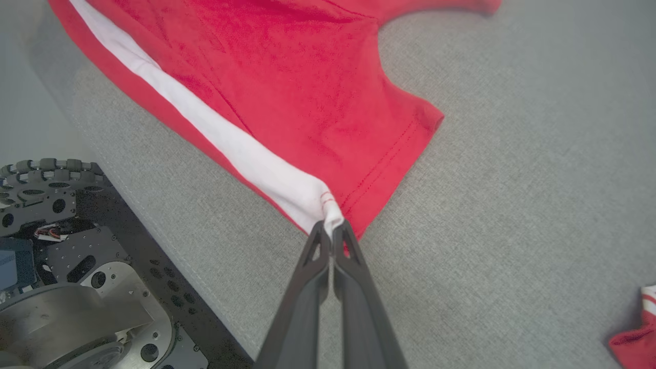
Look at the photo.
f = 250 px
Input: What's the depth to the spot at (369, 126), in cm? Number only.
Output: 17.5
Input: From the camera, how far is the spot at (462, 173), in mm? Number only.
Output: 172
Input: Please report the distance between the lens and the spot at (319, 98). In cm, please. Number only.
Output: 18.3
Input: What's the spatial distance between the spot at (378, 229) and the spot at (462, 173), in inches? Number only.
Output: 2.7
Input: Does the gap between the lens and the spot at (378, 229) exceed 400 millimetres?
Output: no
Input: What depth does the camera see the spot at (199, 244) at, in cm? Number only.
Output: 18.1
